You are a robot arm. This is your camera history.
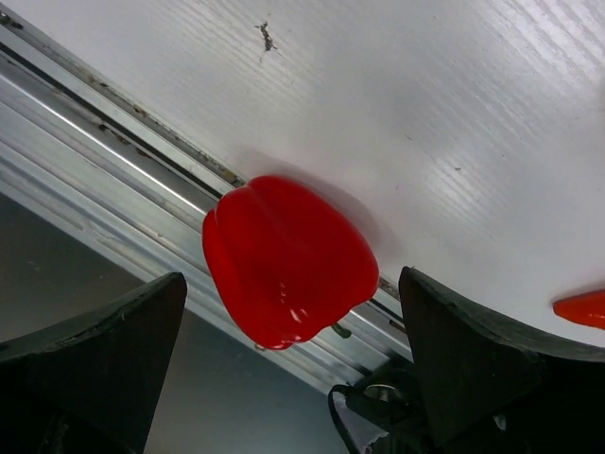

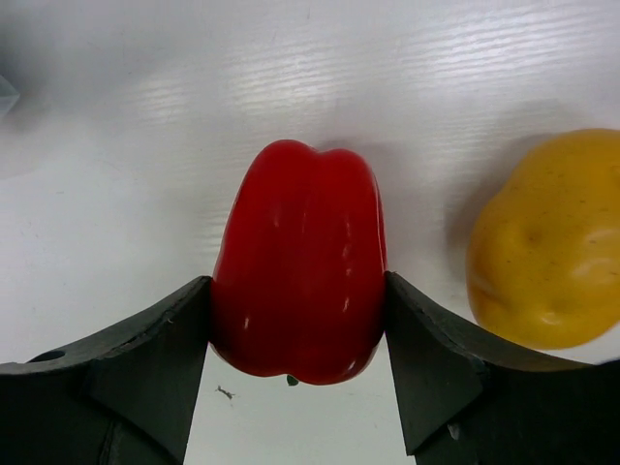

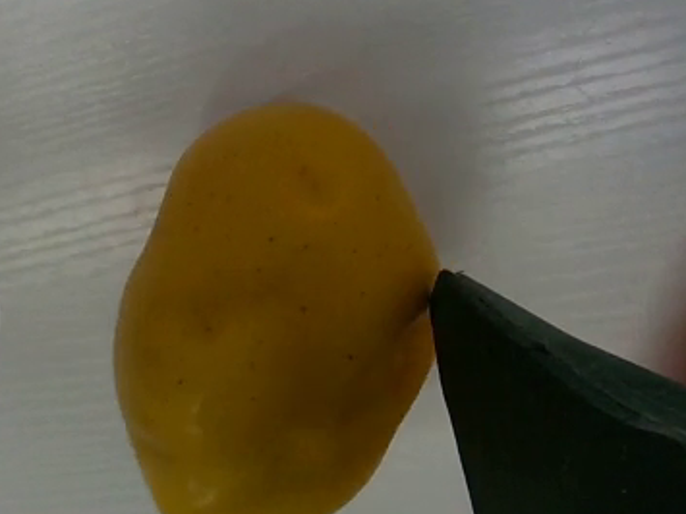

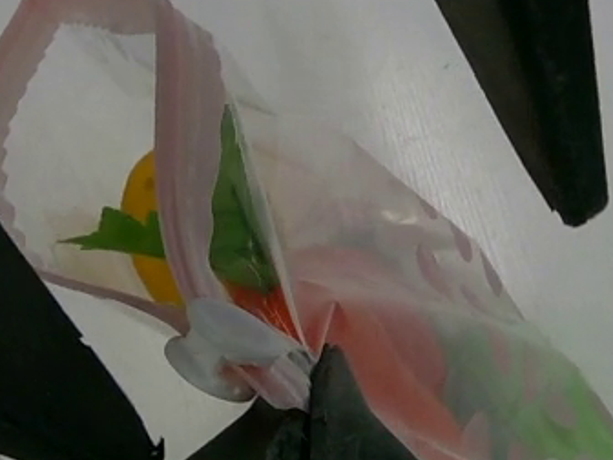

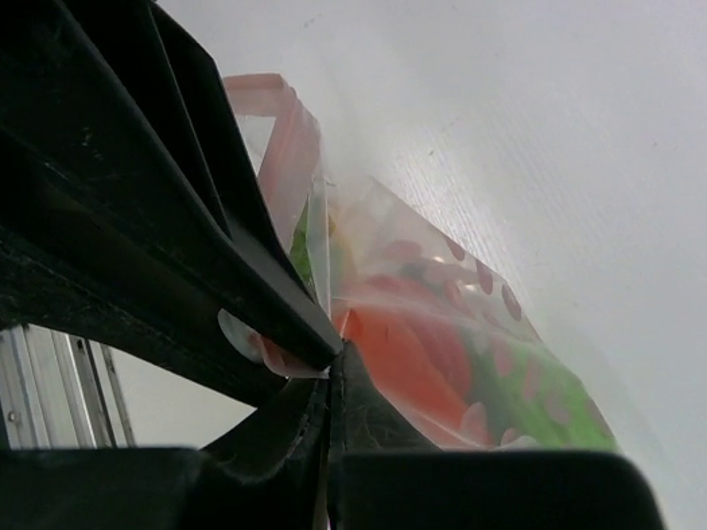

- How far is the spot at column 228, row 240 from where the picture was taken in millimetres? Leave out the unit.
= 97
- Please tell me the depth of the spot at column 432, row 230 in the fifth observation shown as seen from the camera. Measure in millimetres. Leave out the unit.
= 421
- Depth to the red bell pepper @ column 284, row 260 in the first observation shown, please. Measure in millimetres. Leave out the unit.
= 179
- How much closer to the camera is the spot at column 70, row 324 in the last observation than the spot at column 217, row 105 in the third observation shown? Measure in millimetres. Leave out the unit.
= 88
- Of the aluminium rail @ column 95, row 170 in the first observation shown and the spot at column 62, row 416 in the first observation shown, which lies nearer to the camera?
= spot at column 62, row 416 in the first observation shown
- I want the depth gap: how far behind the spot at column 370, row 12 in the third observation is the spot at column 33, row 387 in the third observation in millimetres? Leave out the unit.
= 48
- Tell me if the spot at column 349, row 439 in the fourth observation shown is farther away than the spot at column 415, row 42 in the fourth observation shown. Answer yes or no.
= No
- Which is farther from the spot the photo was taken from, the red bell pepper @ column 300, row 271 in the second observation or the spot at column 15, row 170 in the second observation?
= spot at column 15, row 170 in the second observation
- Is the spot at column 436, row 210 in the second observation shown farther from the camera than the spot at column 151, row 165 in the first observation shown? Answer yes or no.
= No
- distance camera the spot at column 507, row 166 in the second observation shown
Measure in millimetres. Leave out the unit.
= 175
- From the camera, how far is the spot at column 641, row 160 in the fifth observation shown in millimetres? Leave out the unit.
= 397
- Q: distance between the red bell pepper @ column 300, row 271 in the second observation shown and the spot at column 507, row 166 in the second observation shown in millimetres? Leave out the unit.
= 113
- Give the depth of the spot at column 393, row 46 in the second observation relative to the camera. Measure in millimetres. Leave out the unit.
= 167
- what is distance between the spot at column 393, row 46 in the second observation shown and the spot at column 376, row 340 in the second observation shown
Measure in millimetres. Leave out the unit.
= 125
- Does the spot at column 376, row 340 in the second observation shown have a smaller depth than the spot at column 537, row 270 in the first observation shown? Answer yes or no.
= Yes
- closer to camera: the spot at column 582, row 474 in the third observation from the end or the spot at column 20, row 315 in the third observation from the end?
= spot at column 582, row 474 in the third observation from the end
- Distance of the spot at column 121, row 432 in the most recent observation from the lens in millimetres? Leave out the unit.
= 458
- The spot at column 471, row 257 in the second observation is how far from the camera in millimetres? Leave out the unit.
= 159
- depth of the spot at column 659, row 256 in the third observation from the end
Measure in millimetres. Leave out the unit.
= 198
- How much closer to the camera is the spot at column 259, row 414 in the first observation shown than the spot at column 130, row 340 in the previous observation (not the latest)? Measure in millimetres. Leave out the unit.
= 100
